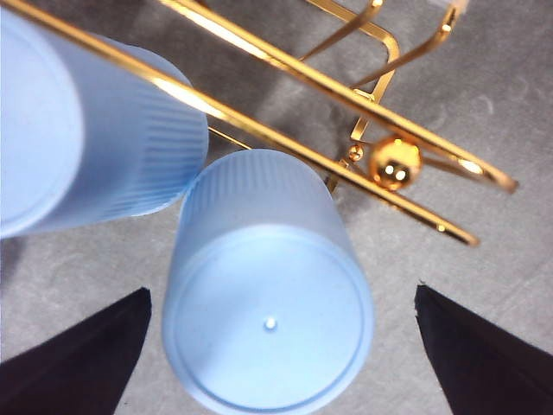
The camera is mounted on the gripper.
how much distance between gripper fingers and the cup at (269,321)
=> 2.2 centimeters
